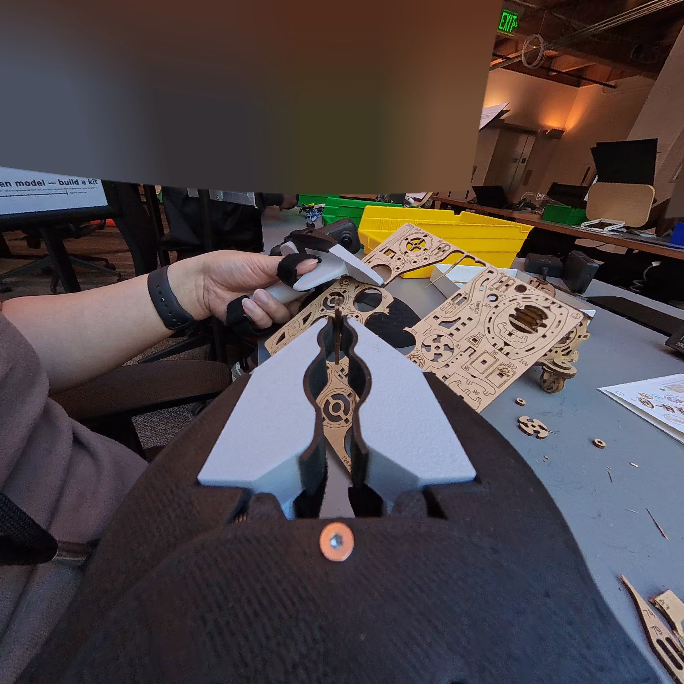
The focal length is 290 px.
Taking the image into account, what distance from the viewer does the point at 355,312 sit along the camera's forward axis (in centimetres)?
24.6

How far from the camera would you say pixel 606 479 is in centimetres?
20.1

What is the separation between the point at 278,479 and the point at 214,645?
29 mm

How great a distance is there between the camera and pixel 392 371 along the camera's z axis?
0.315ft

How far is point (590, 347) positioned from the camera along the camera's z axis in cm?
37.1

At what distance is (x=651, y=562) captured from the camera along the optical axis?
157 millimetres

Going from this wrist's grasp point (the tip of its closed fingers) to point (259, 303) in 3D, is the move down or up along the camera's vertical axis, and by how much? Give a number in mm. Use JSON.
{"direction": "up", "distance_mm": 24}

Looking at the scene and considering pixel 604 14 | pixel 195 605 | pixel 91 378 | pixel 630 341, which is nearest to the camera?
pixel 195 605

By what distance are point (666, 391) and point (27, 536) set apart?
0.499 m

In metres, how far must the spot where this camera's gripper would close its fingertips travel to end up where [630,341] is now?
0.470

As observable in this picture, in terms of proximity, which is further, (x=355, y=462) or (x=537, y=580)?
(x=355, y=462)

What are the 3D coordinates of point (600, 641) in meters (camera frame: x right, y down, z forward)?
(0.038, 0.044, 0.042)

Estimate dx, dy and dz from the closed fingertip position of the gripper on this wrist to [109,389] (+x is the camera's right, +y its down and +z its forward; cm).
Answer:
(-29.3, 7.4, 21.1)

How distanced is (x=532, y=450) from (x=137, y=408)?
422 mm

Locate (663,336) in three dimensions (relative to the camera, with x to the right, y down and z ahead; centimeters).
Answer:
(47.3, -0.9, 42.1)

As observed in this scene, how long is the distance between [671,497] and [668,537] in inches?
1.48

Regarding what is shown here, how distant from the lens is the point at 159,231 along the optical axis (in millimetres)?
1391

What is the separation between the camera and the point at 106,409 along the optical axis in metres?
0.346

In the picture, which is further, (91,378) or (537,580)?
(91,378)

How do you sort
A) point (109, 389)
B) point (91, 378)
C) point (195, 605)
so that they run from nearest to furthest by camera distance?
point (195, 605) → point (91, 378) → point (109, 389)

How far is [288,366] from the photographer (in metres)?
0.099

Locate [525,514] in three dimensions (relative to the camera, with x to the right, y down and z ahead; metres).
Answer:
(0.037, 0.035, 0.058)

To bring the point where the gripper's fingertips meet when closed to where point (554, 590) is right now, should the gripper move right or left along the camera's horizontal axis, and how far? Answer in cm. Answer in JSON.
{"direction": "right", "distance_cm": 3.7}

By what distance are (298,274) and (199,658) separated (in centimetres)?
24.6

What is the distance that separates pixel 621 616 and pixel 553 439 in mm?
113

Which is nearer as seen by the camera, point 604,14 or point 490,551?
point 490,551

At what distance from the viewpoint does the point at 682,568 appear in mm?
156
